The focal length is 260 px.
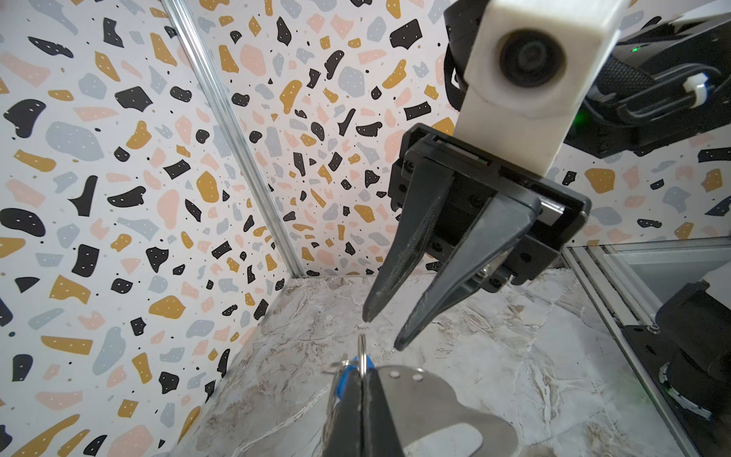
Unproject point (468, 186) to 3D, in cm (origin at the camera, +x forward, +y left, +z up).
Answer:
(13.0, -5.5, 2.6)

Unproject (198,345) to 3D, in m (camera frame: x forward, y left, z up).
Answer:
(0.540, 0.341, -0.206)

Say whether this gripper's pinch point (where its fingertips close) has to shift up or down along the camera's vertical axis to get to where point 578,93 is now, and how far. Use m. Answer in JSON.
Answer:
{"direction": "up", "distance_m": 0.090}

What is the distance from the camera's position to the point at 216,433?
1.508ft

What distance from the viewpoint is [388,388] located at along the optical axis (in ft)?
1.36

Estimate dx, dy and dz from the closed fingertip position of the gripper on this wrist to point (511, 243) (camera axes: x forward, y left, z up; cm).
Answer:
(1.9, -6.8, 5.0)

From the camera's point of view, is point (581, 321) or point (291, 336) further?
point (291, 336)

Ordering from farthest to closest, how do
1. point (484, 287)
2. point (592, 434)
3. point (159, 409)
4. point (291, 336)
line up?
1. point (291, 336)
2. point (159, 409)
3. point (592, 434)
4. point (484, 287)

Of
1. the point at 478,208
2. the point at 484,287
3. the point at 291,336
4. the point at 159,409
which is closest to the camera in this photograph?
the point at 478,208

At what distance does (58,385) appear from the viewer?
35.2cm

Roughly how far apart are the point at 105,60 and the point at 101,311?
0.39m

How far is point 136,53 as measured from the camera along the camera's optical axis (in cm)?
47.5

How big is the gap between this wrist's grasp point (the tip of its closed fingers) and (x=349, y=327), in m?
0.50

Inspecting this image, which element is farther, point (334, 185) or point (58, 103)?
point (334, 185)

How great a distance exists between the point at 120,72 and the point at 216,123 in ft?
0.62

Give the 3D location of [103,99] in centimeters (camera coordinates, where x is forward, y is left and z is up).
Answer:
(42.5, 42.8, 22.1)

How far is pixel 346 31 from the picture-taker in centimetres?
49.2

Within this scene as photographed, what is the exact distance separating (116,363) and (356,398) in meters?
0.54

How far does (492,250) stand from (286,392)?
50.3 cm

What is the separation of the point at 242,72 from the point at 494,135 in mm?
644

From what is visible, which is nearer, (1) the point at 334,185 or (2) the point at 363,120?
(2) the point at 363,120

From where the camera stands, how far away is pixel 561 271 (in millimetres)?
546

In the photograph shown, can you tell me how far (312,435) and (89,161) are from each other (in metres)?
0.54

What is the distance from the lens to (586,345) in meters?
0.41

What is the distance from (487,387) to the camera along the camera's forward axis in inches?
15.88

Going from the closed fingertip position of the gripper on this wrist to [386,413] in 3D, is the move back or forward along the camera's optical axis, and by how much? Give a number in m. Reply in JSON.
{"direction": "back", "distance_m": 0.022}

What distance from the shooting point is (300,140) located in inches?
24.84
